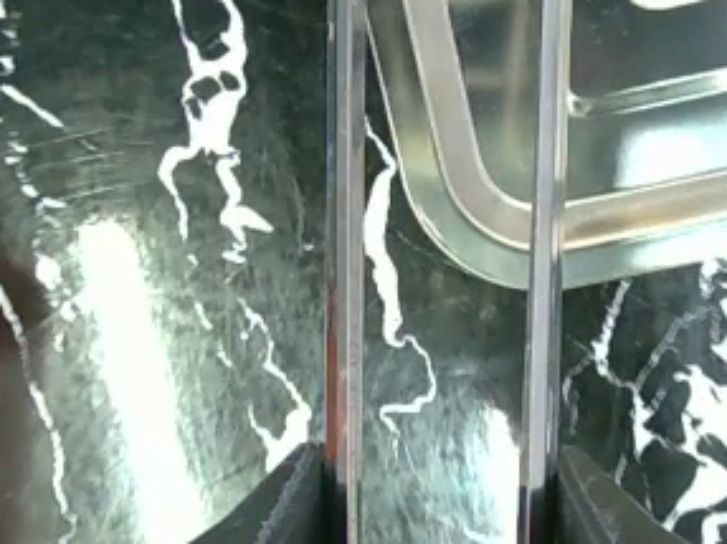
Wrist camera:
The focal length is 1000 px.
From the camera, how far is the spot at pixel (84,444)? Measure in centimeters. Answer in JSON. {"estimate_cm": 29.3}
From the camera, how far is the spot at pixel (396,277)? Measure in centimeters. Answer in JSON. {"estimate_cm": 27.2}
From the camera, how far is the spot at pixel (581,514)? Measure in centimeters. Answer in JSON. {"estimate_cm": 11.0}
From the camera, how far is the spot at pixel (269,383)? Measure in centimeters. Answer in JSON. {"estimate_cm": 28.3}
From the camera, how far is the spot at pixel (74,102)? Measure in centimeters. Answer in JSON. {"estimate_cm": 27.0}
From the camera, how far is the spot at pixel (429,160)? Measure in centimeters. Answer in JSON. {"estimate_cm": 25.5}
